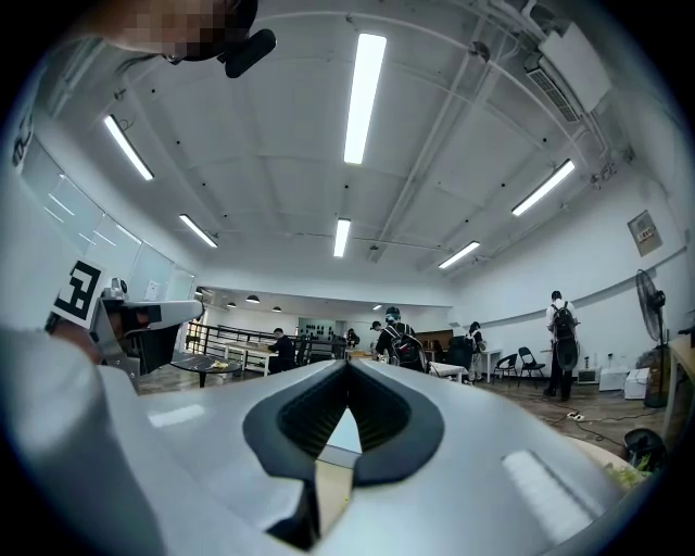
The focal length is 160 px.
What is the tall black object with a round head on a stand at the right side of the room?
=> It is a standing electric fan.
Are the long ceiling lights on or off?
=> The long ceiling lights are on.
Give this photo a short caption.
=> Gripper view of a busy workroom
Looking at this photo, is the white ceiling at (272, 185) farther from the camera than the spot at pixel (416, 276)?
=> No.
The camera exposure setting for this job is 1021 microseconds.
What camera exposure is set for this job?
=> The camera exposure is set to 1021 microseconds.
which is deeper the spot at pixel (306, 250) or the spot at pixel (217, 174)
=> The spot at pixel (306, 250).
